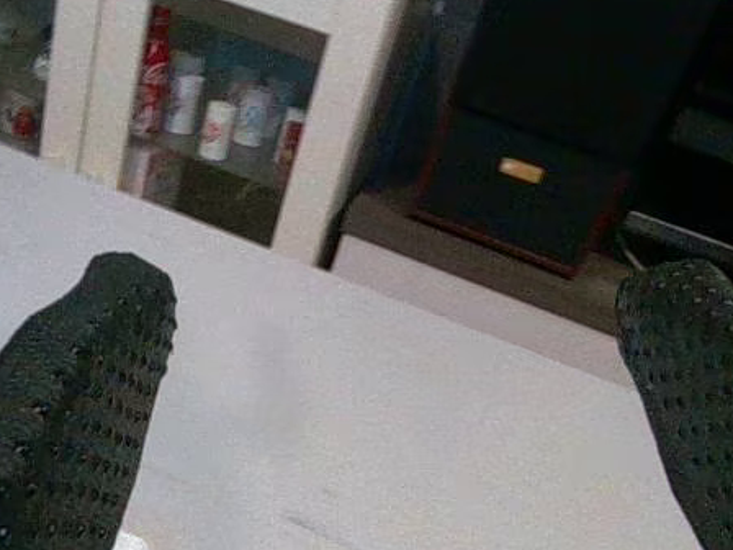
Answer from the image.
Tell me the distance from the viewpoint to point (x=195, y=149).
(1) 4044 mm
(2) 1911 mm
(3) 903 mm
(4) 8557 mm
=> (3) 903 mm
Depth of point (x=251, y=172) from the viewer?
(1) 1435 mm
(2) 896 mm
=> (2) 896 mm
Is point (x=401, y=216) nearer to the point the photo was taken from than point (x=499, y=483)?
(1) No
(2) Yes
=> (1) No
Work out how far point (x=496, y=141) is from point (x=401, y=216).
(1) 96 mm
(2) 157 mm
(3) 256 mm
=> (2) 157 mm
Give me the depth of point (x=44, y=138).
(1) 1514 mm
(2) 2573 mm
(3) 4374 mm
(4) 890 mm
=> (4) 890 mm
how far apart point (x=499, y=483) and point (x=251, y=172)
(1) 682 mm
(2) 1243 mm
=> (1) 682 mm
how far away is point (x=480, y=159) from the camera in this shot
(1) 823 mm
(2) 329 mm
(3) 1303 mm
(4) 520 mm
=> (1) 823 mm
